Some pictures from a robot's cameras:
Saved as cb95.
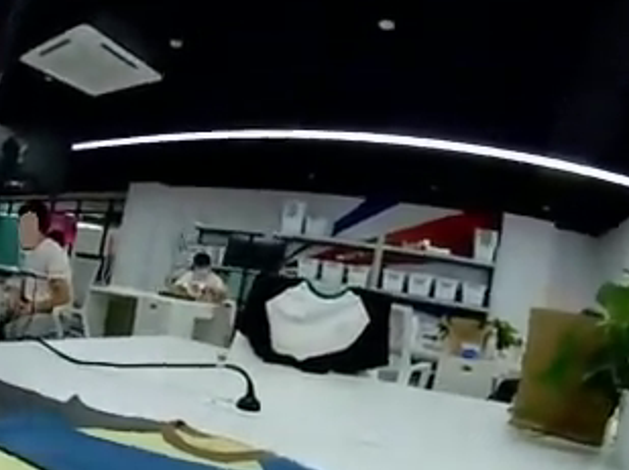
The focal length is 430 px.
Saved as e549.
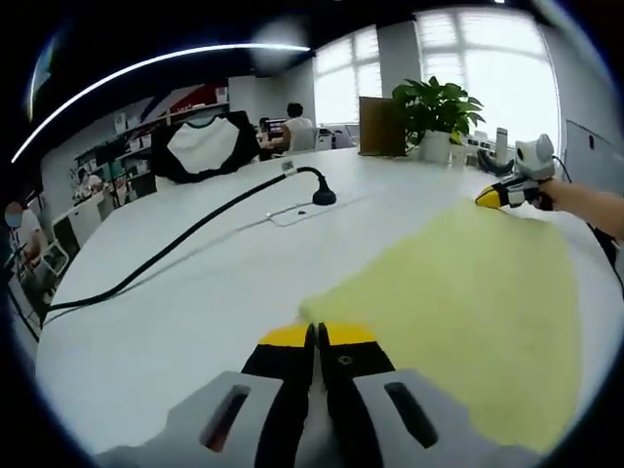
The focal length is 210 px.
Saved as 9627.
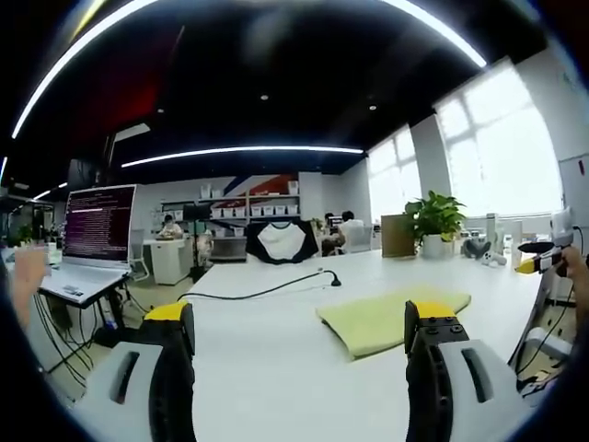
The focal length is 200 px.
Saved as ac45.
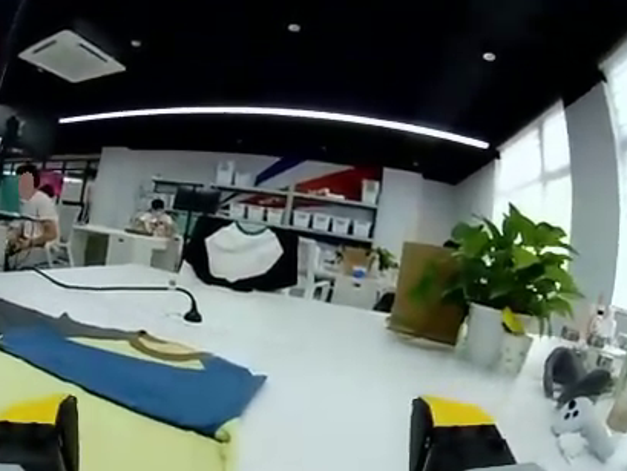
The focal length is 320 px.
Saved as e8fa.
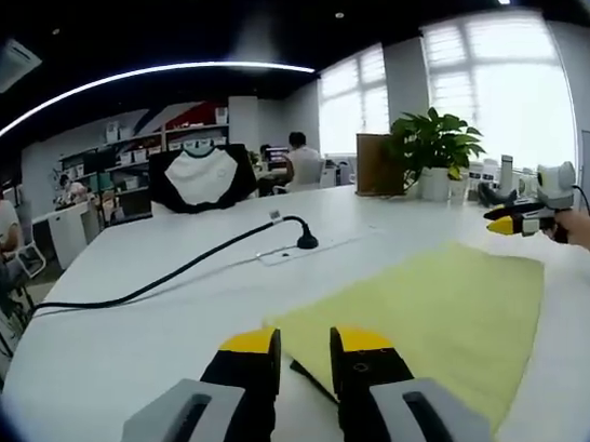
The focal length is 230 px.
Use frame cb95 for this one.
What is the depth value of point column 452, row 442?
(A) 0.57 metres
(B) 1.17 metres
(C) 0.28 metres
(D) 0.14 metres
(A)
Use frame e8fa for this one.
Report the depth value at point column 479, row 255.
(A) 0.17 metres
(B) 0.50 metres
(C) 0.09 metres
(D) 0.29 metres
(D)
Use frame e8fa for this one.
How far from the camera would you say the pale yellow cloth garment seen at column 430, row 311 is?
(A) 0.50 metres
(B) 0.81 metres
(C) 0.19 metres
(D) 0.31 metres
(C)
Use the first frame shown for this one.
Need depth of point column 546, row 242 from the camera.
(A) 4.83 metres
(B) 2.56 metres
(A)
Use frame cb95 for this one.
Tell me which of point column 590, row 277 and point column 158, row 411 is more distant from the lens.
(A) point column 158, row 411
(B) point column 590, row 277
(B)
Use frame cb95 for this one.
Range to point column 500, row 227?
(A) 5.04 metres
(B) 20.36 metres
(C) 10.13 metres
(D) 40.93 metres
(A)
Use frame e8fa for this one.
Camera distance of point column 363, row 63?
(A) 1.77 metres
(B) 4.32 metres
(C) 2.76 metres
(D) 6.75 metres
(C)
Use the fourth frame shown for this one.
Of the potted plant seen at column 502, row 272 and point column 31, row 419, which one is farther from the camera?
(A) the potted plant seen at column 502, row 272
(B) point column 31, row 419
(A)
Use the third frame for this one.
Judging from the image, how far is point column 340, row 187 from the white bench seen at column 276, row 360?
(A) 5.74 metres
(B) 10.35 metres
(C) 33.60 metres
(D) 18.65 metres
(A)
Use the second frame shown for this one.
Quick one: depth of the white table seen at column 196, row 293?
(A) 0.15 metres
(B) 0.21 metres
(A)
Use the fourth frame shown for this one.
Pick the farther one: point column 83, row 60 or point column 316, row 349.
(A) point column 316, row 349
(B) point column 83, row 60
(B)
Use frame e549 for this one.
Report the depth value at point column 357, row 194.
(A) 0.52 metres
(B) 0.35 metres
(B)
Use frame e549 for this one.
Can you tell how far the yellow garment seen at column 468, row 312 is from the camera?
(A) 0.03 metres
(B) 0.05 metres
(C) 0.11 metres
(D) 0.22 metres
(C)
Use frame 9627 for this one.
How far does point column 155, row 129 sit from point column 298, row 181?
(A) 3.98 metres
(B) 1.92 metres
(A)
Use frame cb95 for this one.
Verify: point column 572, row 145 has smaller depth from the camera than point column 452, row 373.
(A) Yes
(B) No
(B)
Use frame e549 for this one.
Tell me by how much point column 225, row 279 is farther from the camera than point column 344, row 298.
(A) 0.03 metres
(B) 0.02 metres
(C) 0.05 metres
(A)
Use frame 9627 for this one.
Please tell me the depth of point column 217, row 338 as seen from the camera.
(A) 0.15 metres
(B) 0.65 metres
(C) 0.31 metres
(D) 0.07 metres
(C)
